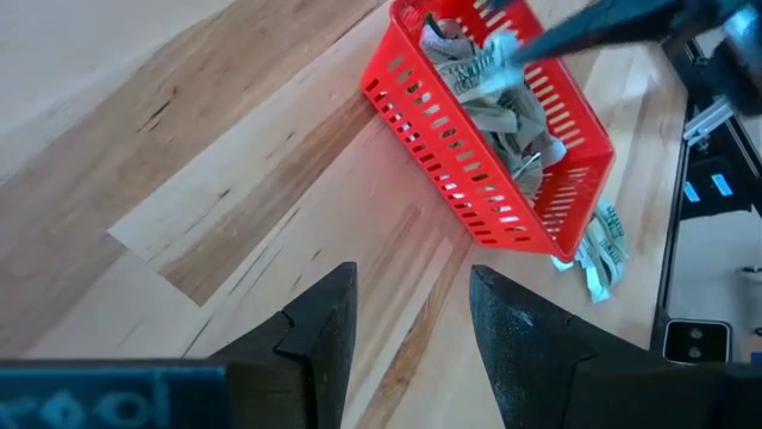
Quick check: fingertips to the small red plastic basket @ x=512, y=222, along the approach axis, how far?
It's 9.8 centimetres.
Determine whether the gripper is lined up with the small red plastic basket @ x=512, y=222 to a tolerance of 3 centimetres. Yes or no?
no
